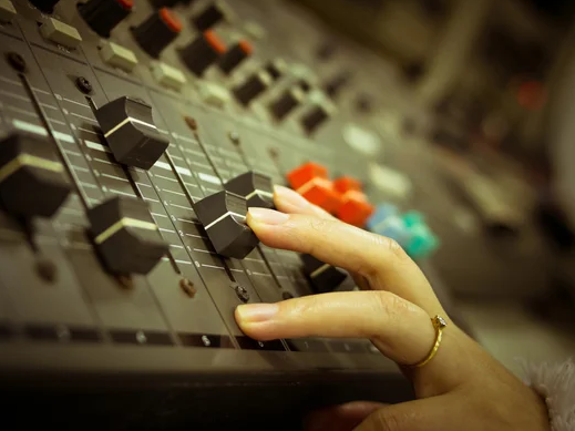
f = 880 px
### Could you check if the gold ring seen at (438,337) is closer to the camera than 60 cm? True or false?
True

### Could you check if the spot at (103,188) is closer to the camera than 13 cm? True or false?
False

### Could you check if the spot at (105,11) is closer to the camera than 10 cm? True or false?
False

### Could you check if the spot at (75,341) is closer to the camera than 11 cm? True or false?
False

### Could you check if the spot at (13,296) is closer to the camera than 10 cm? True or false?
False

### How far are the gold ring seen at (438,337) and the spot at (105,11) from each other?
Straight-line distance, the gold ring seen at (438,337) to the spot at (105,11): 16.2 cm.

